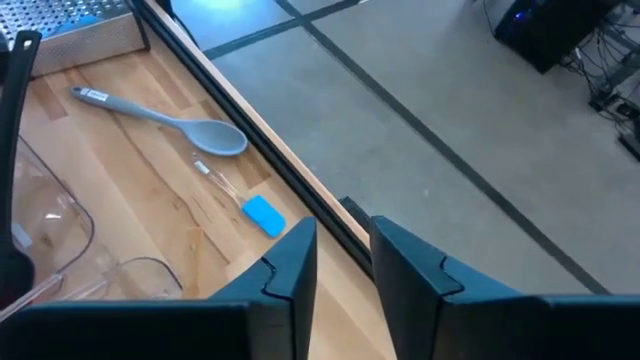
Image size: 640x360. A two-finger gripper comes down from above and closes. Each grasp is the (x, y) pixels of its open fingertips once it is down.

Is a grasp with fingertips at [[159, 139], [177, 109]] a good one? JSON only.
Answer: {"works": true}

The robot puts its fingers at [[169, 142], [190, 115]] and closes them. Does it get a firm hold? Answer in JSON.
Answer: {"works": true}

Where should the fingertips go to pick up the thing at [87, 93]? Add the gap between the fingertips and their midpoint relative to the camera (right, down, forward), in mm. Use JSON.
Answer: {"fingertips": [[153, 130], [166, 113]], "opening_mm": 34, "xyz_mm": [-234, -83, 479]}

